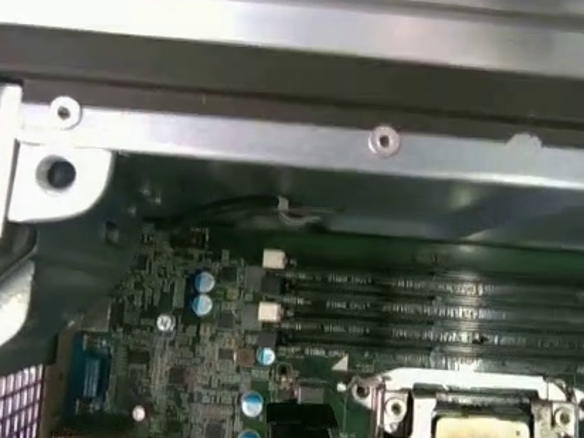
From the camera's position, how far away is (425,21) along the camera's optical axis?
0.286 m

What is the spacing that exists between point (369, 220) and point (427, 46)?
0.109 m

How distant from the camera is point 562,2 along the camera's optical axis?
29.3cm

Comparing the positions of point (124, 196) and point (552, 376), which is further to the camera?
point (552, 376)

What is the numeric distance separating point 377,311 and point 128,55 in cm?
17.4

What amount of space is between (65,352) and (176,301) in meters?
0.047

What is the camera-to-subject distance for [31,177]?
0.281ft

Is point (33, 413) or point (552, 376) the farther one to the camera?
point (552, 376)

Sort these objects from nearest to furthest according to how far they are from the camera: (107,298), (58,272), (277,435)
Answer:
1. (58,272)
2. (277,435)
3. (107,298)

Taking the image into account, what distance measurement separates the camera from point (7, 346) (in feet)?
0.322

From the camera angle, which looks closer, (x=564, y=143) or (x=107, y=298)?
(x=564, y=143)

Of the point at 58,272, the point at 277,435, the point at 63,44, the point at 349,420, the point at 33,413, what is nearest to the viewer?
the point at 63,44

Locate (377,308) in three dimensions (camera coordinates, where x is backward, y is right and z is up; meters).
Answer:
(-0.237, 0.036, -0.037)

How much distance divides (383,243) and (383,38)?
10.9cm

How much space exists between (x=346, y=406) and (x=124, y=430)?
0.089 meters

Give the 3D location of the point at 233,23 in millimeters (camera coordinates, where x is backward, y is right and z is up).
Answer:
(-274, -29, 96)

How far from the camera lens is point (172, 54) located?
88mm

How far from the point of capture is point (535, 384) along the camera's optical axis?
238mm

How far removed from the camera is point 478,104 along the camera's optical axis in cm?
9.2

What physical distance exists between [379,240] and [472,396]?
74 millimetres

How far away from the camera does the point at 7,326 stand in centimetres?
9.5

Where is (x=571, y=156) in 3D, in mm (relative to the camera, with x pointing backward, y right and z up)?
(-93, 46, 10)

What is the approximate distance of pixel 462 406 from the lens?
230 millimetres
